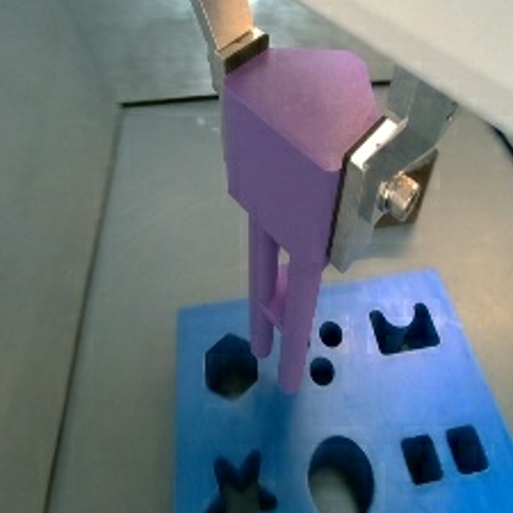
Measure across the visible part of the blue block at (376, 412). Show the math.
True size ≈ 22.5 cm
Edges: (178, 412), (498, 412)
Apparent size = 498 − 178 = 320 px
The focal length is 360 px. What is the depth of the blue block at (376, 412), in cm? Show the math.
Depth = focal length × true size / apparent size = 360 × 22.5 / 320 = 25.3 cm
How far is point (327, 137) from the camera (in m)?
0.129
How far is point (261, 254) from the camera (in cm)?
17.3
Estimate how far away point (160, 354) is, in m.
0.327
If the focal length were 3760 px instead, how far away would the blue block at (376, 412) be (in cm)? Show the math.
Depth = focal length × true size / apparent size = 3760 × 22.5 / 320 = 264.4 cm
